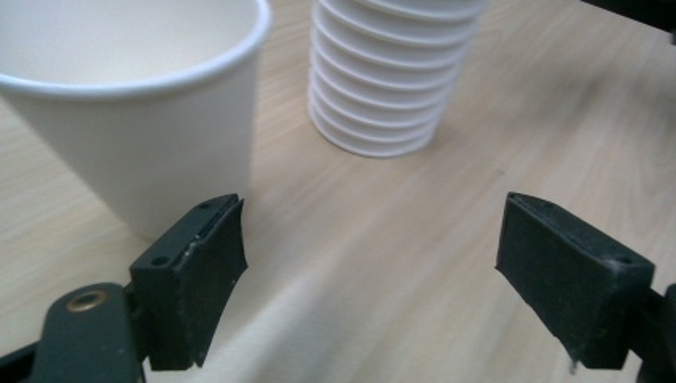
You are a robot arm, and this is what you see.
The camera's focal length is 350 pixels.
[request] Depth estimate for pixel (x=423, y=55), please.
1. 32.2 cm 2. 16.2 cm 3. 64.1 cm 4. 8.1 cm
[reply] 2
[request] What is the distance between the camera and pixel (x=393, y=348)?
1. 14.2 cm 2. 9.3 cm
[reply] 1
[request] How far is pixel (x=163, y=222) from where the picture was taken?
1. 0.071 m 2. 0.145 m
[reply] 2
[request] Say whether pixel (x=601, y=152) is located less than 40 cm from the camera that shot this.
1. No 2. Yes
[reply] 2
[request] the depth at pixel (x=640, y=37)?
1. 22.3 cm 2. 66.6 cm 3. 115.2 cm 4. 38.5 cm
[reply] 4
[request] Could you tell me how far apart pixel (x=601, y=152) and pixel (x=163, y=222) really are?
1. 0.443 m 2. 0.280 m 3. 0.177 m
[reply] 2
